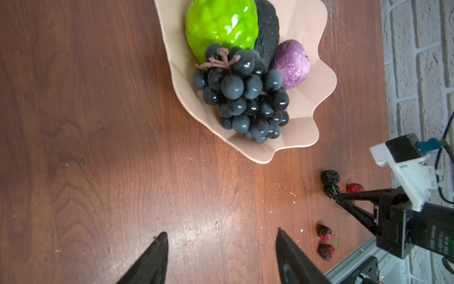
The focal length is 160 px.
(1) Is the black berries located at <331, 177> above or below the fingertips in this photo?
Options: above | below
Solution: above
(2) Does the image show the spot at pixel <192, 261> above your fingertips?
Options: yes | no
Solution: no
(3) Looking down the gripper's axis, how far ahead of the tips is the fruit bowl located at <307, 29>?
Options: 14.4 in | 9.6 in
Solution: 9.6 in
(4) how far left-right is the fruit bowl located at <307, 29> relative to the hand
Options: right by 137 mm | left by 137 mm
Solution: right by 137 mm
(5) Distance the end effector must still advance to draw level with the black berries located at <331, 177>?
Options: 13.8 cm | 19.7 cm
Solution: 19.7 cm
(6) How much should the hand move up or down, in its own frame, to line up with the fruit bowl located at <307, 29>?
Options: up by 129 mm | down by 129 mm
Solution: up by 129 mm
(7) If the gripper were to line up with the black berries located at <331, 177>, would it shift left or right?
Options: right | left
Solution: right
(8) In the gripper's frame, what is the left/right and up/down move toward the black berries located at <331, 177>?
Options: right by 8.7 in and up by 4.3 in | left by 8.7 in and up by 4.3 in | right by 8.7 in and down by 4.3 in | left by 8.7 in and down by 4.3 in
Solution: right by 8.7 in and down by 4.3 in
